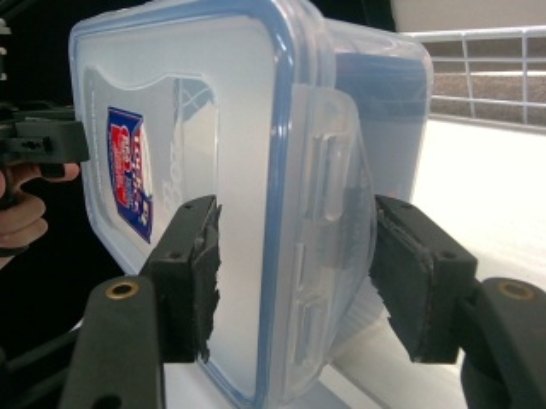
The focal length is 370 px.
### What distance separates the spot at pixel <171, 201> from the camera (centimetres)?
I'd estimate 16.8 cm.

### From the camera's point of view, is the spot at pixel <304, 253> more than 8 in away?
nope

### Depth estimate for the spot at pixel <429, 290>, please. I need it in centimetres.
That's 7.3 cm.

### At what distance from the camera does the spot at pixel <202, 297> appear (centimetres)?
That's 7.6 cm.

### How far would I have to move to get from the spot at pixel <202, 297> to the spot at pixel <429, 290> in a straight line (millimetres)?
Somewhere around 45 mm.

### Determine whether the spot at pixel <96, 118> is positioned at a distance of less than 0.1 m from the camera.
nope

